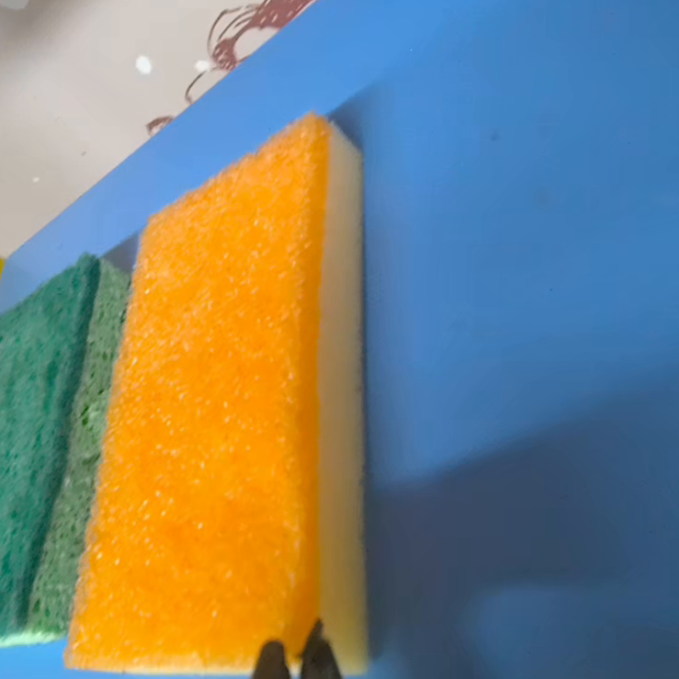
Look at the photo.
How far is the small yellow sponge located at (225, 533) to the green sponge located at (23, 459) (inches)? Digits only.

3.9

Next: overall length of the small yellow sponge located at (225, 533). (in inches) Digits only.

4.4

